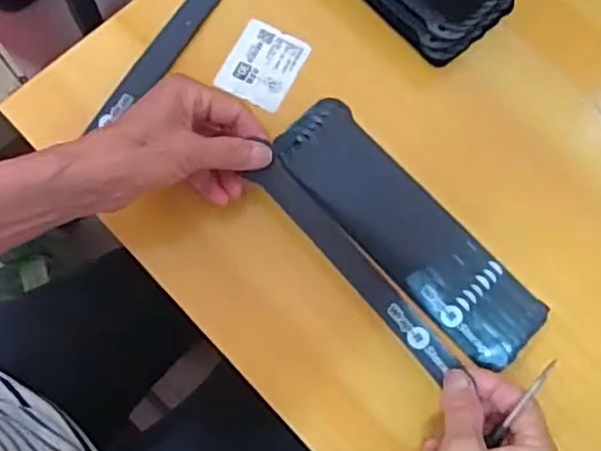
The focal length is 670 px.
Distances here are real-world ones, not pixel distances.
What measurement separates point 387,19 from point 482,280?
18.9 cm

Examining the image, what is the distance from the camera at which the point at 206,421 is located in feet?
1.708

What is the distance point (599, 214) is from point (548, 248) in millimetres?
43

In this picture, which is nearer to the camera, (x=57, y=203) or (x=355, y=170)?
(x=57, y=203)

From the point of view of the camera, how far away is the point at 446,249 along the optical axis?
43.0 centimetres

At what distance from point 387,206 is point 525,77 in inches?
5.60

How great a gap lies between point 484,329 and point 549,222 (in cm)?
8.8

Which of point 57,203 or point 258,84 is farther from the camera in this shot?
point 258,84

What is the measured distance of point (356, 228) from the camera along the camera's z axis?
0.437 m

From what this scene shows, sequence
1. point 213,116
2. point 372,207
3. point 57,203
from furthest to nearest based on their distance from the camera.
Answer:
point 372,207
point 213,116
point 57,203

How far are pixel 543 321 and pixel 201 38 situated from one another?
11.54 inches

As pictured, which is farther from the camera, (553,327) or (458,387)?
(553,327)

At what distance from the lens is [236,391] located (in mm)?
525

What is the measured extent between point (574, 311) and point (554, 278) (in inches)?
0.90

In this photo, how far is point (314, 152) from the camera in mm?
444

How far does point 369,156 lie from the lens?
44.7cm

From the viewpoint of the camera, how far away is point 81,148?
354 millimetres

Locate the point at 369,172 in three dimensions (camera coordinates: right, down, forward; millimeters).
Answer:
(46, -36, 445)

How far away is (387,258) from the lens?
432 mm

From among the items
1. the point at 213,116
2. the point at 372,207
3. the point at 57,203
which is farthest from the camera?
the point at 372,207

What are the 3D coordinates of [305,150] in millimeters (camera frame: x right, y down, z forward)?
(3, -50, 444)

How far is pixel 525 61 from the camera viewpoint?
0.477m

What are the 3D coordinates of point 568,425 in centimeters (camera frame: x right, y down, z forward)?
(16.0, 11.9, 41.0)
